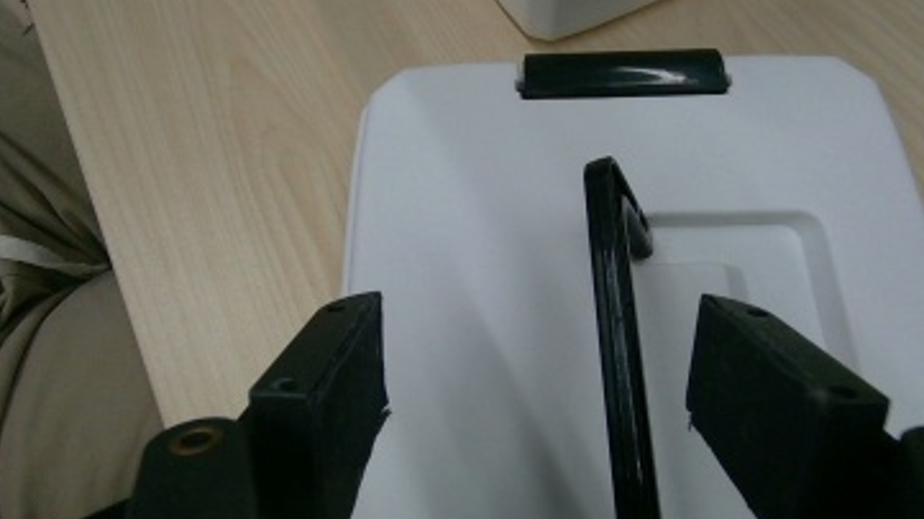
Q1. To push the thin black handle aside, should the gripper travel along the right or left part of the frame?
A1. right

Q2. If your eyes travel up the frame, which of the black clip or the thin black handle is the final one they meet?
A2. the black clip

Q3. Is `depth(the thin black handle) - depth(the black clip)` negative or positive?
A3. negative

